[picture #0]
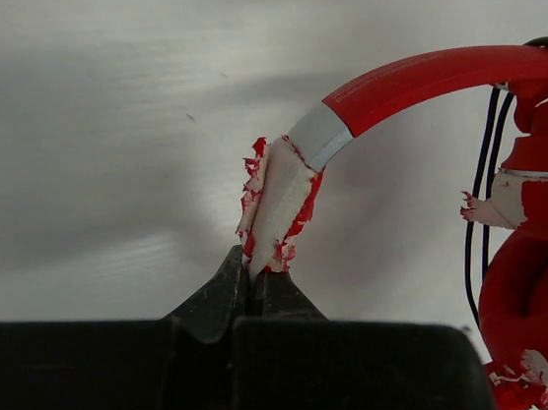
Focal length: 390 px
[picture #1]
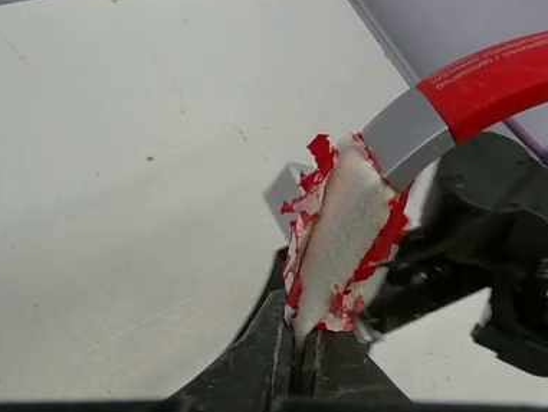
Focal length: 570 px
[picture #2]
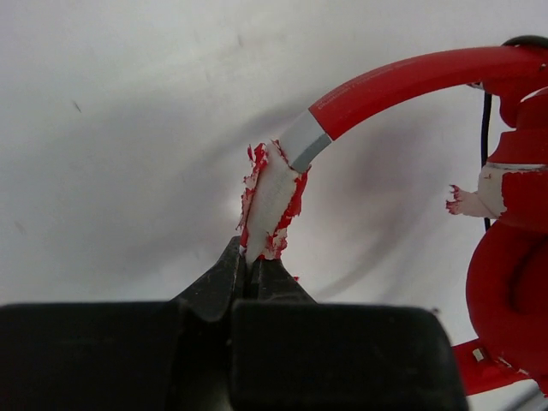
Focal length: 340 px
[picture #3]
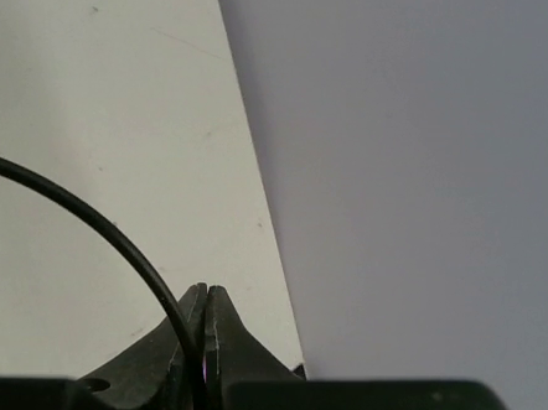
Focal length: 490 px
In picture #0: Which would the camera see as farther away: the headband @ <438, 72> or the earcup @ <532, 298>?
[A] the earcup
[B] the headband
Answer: A
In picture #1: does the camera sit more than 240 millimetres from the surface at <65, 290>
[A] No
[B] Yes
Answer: B
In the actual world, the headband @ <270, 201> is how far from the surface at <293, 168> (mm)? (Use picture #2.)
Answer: 13 millimetres
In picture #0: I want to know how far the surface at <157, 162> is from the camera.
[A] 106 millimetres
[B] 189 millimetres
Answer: B
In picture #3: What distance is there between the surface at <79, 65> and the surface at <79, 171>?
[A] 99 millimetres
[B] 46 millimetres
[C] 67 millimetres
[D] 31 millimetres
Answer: A
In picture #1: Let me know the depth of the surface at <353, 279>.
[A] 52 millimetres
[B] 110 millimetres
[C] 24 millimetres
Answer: B
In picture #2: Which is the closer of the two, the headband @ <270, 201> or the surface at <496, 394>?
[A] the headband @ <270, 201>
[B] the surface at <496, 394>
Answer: A
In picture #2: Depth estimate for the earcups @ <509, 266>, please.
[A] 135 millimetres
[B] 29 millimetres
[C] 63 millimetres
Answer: A
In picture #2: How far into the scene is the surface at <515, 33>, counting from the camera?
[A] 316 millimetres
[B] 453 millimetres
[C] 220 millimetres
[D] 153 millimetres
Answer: C
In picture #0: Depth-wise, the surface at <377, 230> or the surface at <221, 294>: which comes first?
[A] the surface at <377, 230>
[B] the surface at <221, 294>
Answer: B
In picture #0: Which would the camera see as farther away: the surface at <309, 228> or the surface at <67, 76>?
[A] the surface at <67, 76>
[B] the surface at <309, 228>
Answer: B
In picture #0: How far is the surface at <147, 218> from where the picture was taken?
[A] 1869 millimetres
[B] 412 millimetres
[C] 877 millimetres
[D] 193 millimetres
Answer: D
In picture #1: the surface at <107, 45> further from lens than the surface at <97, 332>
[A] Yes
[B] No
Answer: A
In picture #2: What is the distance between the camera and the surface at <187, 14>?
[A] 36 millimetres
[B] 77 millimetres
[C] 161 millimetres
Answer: C
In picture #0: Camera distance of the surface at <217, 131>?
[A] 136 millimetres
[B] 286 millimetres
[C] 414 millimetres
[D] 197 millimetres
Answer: D
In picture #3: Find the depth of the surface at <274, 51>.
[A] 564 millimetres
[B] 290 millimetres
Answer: A
